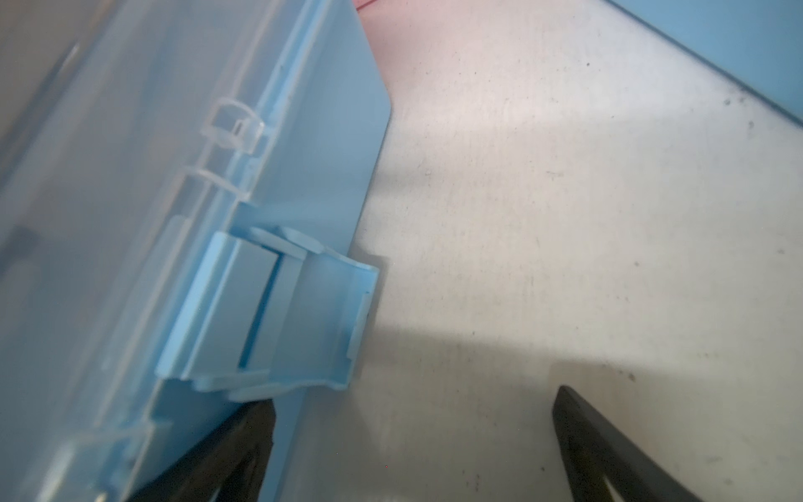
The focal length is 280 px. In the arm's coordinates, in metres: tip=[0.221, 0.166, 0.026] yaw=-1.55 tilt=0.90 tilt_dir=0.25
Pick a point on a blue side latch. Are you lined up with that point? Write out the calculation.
Blue side latch: pixel (266, 333)
Where the gripper would land, going straight down: (418, 403)
Gap right in the image ≈ -0.031 m
Gap up in the image ≈ 0.020 m
Image right, in the arm's axes = (cos(yaw), sin(yaw)) = (cos(-1.55), sin(-1.55)) = (0.021, -1.000)
Image up, in the arm's axes = (-sin(yaw), cos(yaw)) = (1.000, 0.021)
Move = gap right × image right + gap up × image up = -0.031 × (0.021, -1.000) + 0.020 × (1.000, 0.021) = (0.019, 0.031) m
New position = tip + move = (0.221, 0.166) + (0.019, 0.031) = (0.240, 0.197) m
Distance to move = √(0.019² + 0.031²) = 0.036 m
Lined up (within 0.02 m)? 0.036 ≥ 0.02, so no
